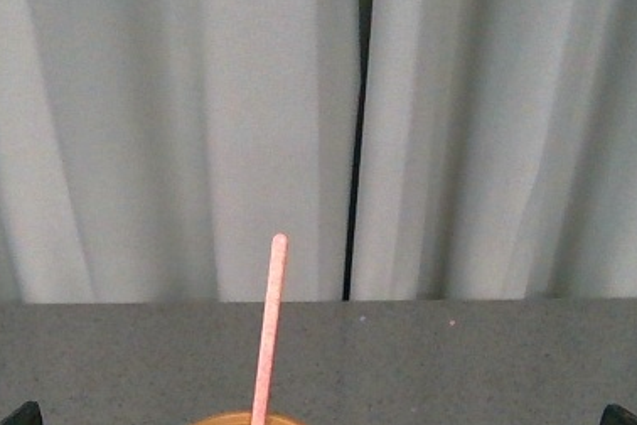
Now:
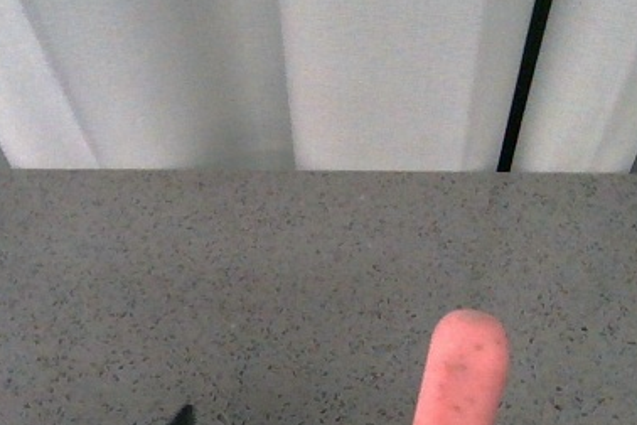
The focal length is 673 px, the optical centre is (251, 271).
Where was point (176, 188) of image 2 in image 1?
[146, 310]
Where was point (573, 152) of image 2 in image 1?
[379, 287]
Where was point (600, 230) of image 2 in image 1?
[394, 326]
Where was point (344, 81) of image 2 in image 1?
[249, 246]
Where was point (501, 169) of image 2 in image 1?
[344, 298]
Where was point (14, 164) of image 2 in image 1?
[34, 300]
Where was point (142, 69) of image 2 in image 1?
[131, 239]
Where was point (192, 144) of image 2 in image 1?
[156, 286]
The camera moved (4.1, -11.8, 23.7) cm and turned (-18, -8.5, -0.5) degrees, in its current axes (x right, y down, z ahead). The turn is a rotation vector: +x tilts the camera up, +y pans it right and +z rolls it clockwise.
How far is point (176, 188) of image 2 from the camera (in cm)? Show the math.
In image 1: (146, 310)
Lens distortion: small
Without the rotation = (146, 310) rotated by (18, 8.5, 0.5) degrees = (246, 95)
Shift in y = 95 - 188 = -93 px
Pixels from centre = 95 - 271 = -176 px
Depth = (focal length * move down - pixels from centre * move ahead) / shift = (673 * (-11.8) - (-176) * 23.7) / (-93) = (-7941.4 - (-4171.2)) / (-93) = -3770.2 / (-93) = 40.5 cm
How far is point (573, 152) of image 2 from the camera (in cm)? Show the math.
In image 1: (379, 287)
Lens distortion: small
Without the rotation = (379, 287) rotated by (18, 8.5, 0.5) degrees = (496, 67)
Shift in y = 67 - 152 = -85 px
Pixels from centre = 67 - 271 = -204 px
Depth = (focal length * move down - pixels from centre * move ahead) / shift = (673 * (-11.8) - (-204) * 23.7) / (-85) = (-7941.4 - (-4834.8)) / (-85) = -3106.6 / (-85) = 36.5 cm
